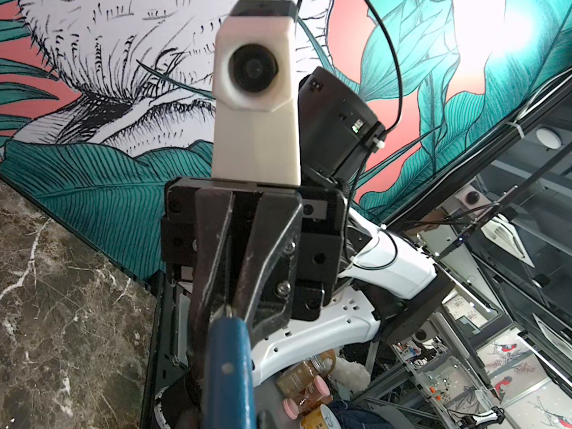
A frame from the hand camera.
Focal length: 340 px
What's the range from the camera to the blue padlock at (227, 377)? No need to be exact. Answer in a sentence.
Looking through the camera, the blue padlock at (227, 377) is about 81 millimeters away.
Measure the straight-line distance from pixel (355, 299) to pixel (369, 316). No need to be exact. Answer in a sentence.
The vector from pixel (355, 299) to pixel (369, 316) has a length of 27 millimeters.
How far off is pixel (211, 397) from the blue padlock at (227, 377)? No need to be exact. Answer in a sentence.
Between the blue padlock at (227, 377) and pixel (211, 397), the distance is 6 millimeters.
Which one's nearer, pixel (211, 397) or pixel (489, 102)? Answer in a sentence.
Comparing how far pixel (211, 397) and pixel (489, 102) are from the camera, the nearer is pixel (211, 397).
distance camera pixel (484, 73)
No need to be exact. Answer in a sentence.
The z-distance from the camera to pixel (484, 73) is 722 millimeters.
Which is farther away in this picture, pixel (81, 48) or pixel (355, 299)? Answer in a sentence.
Between pixel (81, 48) and pixel (355, 299), the greater distance from the camera belongs to pixel (81, 48).
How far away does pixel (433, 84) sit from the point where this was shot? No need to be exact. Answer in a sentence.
Pixel (433, 84) has a depth from the camera of 702 millimeters.
